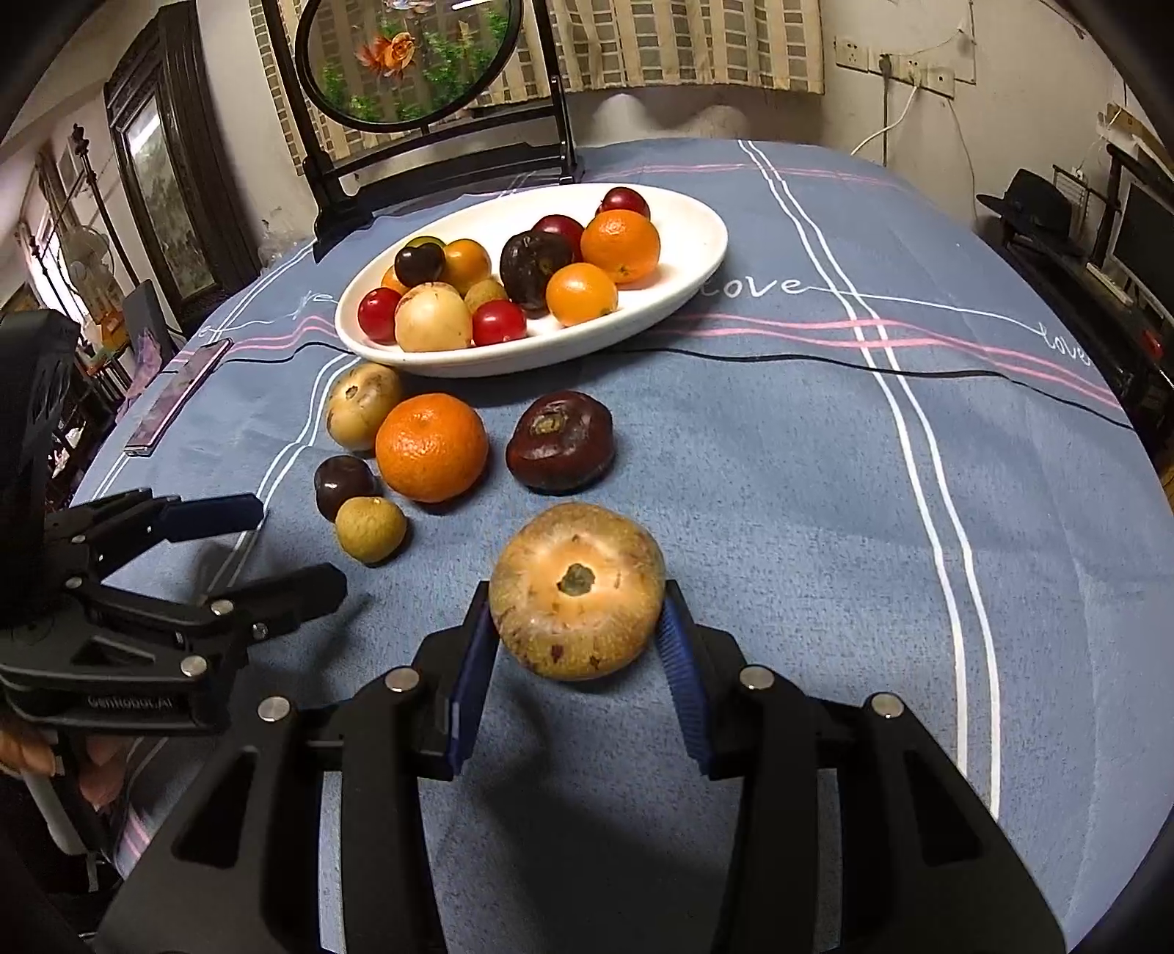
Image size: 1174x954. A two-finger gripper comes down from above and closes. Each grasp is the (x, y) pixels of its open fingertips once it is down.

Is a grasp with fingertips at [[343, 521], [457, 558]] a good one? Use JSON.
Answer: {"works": false, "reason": "misses"}

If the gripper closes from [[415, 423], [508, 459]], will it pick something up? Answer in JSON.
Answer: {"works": true}

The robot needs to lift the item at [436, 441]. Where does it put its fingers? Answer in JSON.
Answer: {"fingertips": [[378, 479], [508, 443]]}

